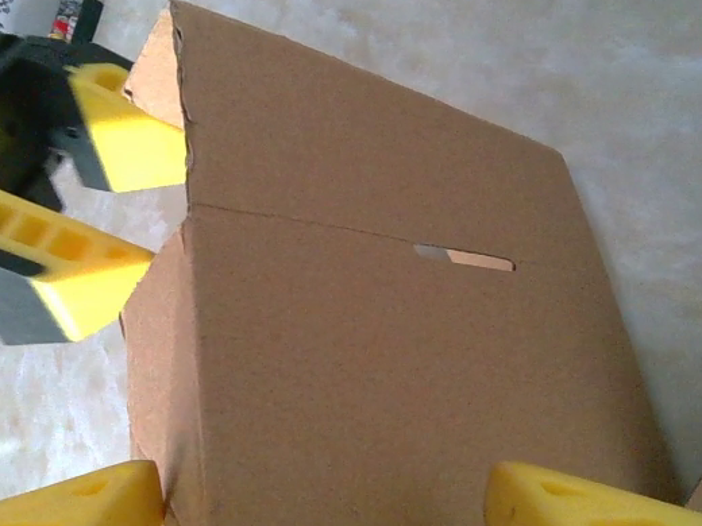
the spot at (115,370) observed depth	0.389 m
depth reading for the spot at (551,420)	0.138 m
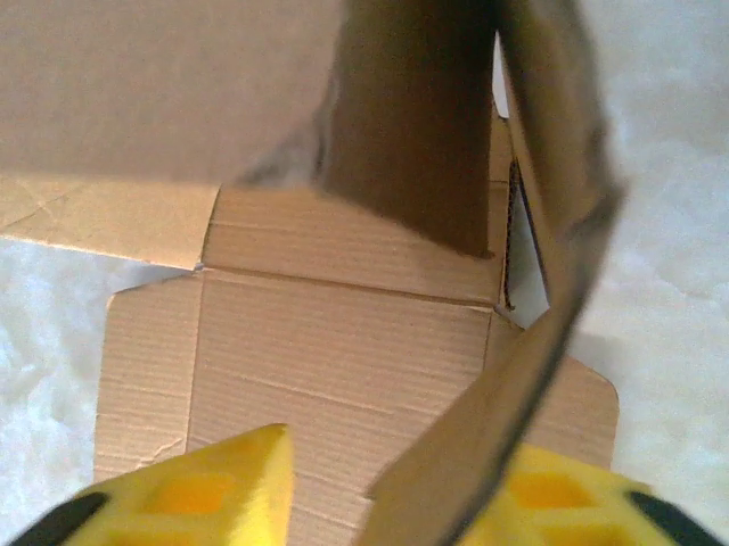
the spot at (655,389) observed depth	0.155 m
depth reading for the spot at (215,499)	0.072 m
